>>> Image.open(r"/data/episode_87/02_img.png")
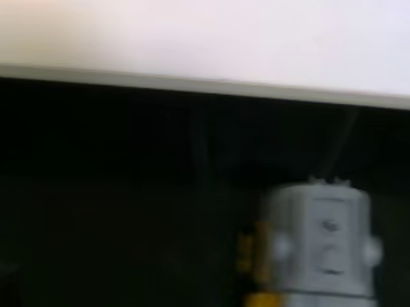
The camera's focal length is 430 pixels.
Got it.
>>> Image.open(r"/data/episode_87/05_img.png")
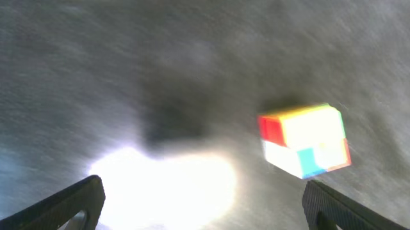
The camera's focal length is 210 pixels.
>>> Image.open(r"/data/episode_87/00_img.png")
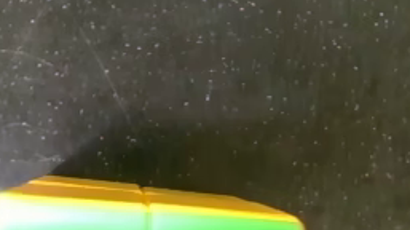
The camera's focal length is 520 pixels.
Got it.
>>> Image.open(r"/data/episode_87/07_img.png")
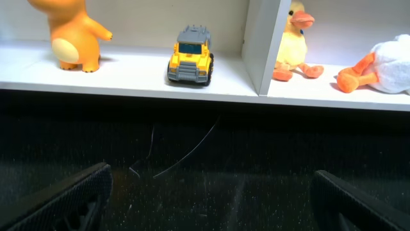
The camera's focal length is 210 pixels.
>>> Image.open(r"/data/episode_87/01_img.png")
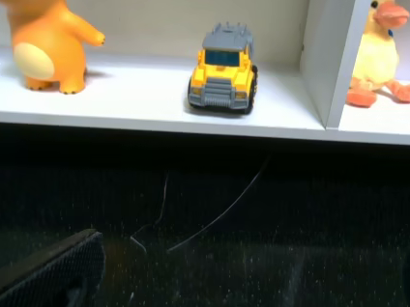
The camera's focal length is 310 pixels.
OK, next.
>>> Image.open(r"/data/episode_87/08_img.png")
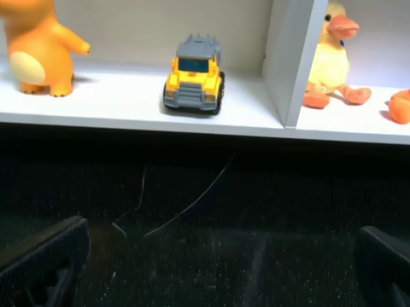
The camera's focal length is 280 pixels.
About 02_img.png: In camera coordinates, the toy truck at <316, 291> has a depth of 18.6 cm.
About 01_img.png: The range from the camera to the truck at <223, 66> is 29.2 cm.
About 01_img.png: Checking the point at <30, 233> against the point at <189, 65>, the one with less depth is the point at <30, 233>.
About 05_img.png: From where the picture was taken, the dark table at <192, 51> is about 20.8 cm away.
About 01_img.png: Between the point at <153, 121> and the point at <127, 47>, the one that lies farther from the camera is the point at <127, 47>.
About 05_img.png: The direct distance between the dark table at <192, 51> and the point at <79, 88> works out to 11.2 cm.
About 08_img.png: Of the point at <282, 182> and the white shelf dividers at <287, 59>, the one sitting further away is the point at <282, 182>.
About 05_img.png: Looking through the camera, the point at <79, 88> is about 19.2 cm away.
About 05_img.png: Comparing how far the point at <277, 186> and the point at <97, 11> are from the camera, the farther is the point at <277, 186>.
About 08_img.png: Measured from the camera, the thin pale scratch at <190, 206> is 31.6 cm away.
